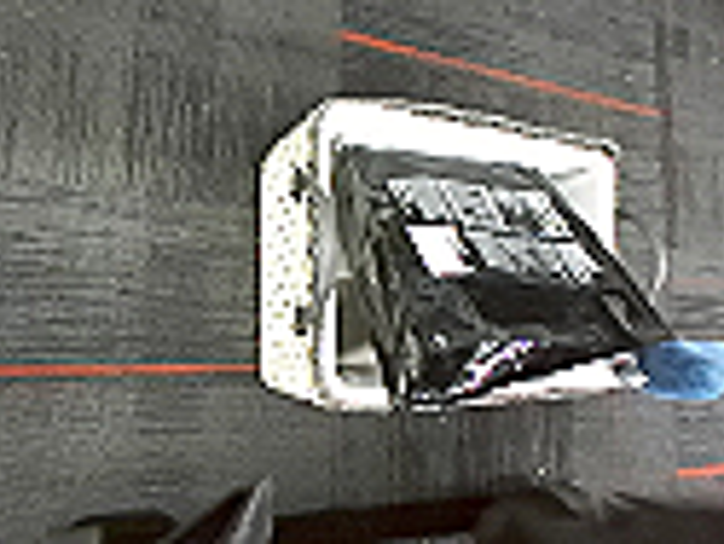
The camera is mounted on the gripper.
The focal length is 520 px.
- i need the depth for the surface at [640, 413]
A rough figure will do. Write numbers in words.
- eighty-six centimetres
- Estimate the distance between the camera and the surface at [136, 321]. A rough figure will do. Write numbers in words.
- fifty-four centimetres
- What is the Euclidean distance between the surface at [362, 159] and the surface at [640, 413]? A rough figure will do. Write numbers in words.
- sixty-six centimetres
- The surface at [362, 159] is how far from the camera? A rough figure will do. Write numbers in words.
- fifty-four centimetres
- whats closer to the camera the surface at [390, 54] or the surface at [390, 164]
- the surface at [390, 164]
